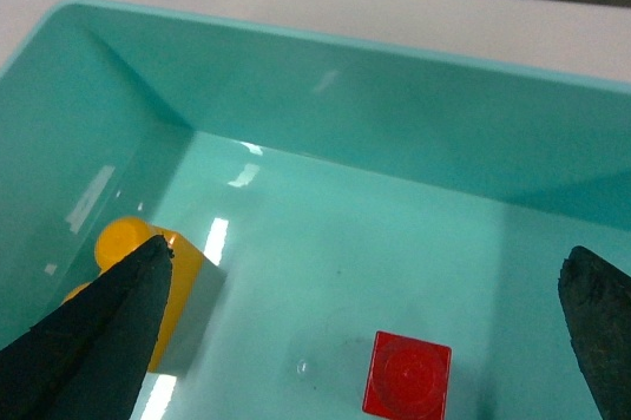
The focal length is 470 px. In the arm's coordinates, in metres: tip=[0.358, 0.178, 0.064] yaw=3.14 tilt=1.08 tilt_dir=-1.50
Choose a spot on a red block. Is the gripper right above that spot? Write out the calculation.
Red block: at (407, 379)
Going straight down, the gripper lands at: (379, 341)
Error right in the image ≈ 0.010 m
Error up in the image ≈ -0.015 m
Image right, in the arm's axes = (cos(yaw), sin(yaw)) = (cos(3.14), sin(3.14)) = (-1.000, 0.002)
Image up, in the arm's axes = (-sin(yaw), cos(yaw)) = (-0.002, -1.000)
Move = error right × image right + error up × image up = 0.010 × (-1.000, 0.002) + (-0.015) × (-0.002, -1.000) = (-0.010, 0.015) m
Goal = tip + move = (0.358, 0.178) + (-0.010, 0.015) = (0.348, 0.193) m
Length of the move = √((-0.010)² + 0.015²) = 0.018 m
Lined up (within 0.02 m)? 0.018 < 0.02, so yes
